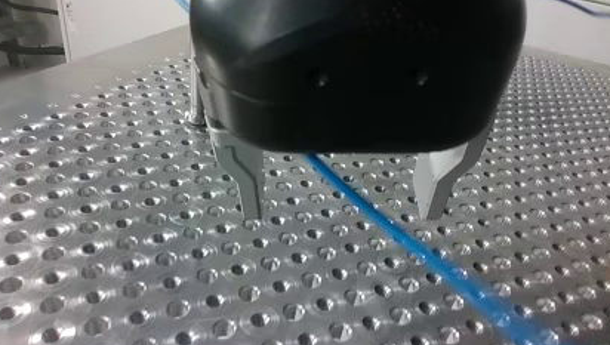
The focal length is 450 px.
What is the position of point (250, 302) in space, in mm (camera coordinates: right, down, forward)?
(-22, 53, 180)

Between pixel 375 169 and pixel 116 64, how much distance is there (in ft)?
0.743

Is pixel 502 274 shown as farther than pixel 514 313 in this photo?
Yes

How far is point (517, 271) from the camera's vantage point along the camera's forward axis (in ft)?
0.720

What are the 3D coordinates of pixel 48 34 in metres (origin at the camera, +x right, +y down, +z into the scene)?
(-1.036, -0.555, 1.847)

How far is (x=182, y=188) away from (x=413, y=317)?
0.433 feet

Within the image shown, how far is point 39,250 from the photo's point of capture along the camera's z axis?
0.613 feet

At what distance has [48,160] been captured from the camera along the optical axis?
24.1 cm

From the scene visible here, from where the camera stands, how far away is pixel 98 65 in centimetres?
35.6

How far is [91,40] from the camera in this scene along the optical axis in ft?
4.992

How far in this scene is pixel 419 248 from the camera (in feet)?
0.735

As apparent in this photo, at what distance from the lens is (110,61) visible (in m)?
0.367

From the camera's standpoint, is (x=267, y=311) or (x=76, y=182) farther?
(x=76, y=182)

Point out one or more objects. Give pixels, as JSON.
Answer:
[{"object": "blue cable", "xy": [425, 255]}]

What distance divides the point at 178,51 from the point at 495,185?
0.954ft

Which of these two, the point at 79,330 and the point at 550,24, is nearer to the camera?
the point at 79,330

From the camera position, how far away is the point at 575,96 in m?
0.472

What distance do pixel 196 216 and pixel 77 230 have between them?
51 millimetres
